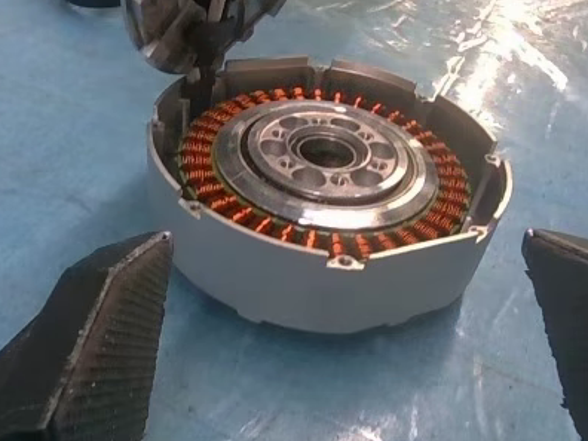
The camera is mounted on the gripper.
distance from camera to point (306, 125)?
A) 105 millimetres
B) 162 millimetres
B

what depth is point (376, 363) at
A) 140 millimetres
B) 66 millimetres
A

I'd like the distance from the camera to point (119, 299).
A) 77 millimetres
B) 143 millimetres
A

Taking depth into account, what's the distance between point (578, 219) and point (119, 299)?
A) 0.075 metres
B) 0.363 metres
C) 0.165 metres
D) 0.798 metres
C

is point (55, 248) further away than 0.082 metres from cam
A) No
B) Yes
B

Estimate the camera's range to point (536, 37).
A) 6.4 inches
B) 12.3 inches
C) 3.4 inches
B

